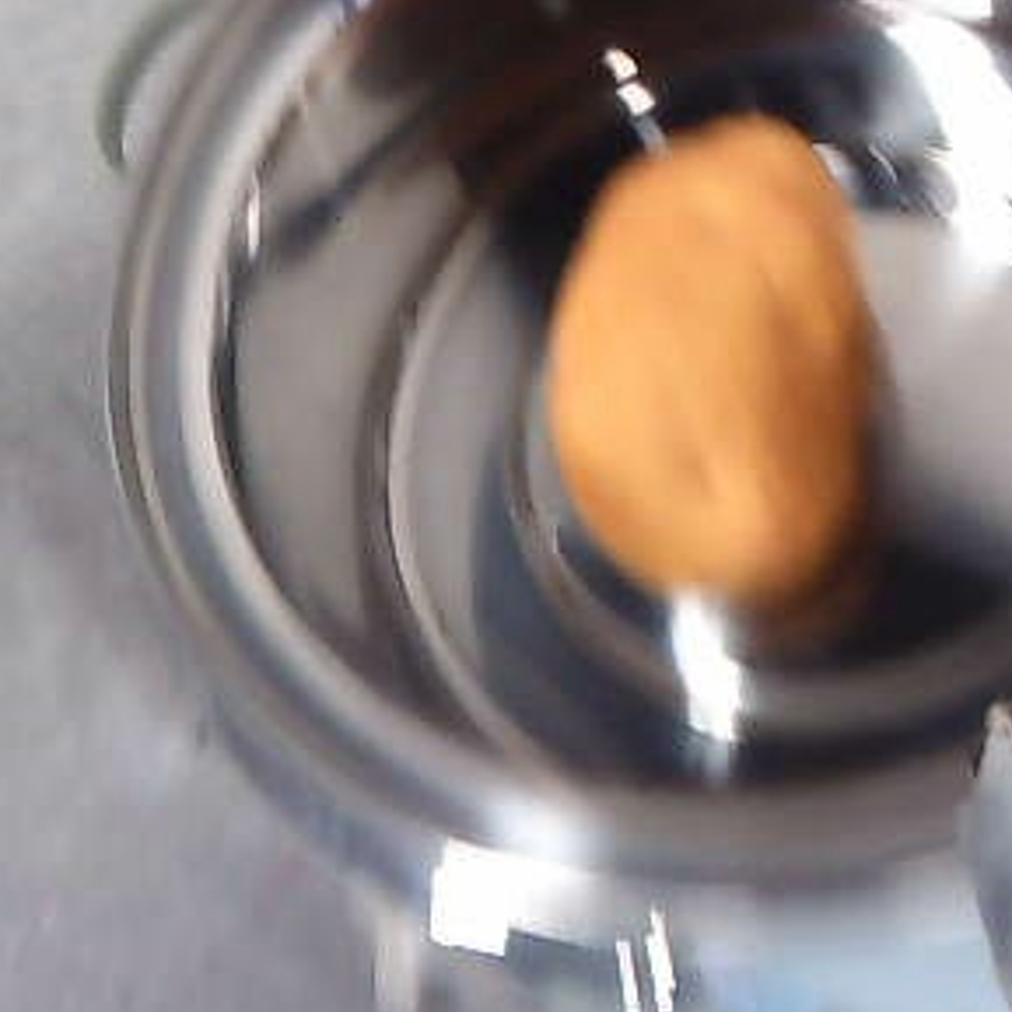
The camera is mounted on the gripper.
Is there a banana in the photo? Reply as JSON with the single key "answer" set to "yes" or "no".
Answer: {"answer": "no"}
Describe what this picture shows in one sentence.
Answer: A blurry close-up shows an orange-brown, potato-like object in or over a shiny round metal container on a grey surface.
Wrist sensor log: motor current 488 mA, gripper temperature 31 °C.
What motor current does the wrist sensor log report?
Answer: The log reports a motor current of 488 mA.
Tell me the width of the orange-brown potato at (709, 365) in the real world. Measure in centimeters.
Answer: 5.9cm
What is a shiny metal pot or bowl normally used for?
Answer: It is normally used for holding, mixing or cooking food.
